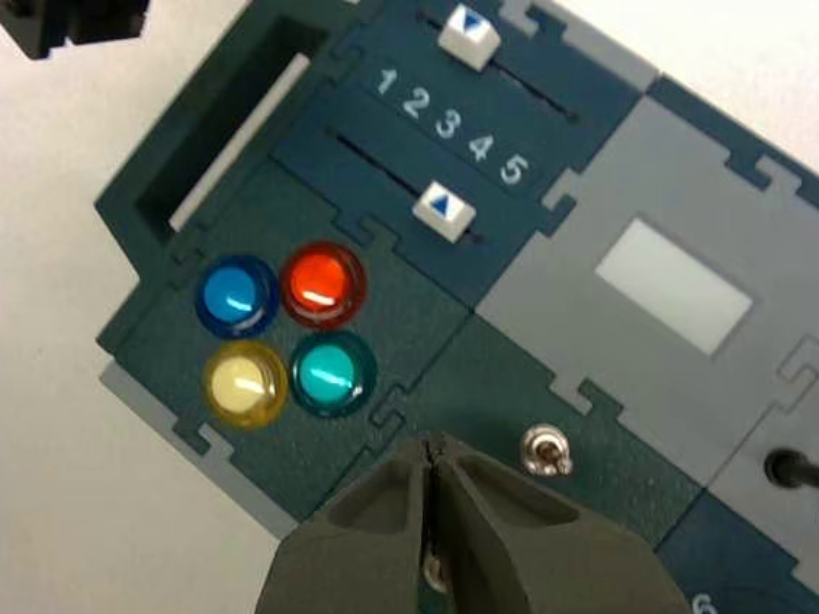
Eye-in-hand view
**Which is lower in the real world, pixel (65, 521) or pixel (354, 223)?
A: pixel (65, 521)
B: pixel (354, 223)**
A

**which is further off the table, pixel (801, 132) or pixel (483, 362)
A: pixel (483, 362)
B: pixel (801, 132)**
A

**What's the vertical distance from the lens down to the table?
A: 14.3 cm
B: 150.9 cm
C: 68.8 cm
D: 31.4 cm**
D

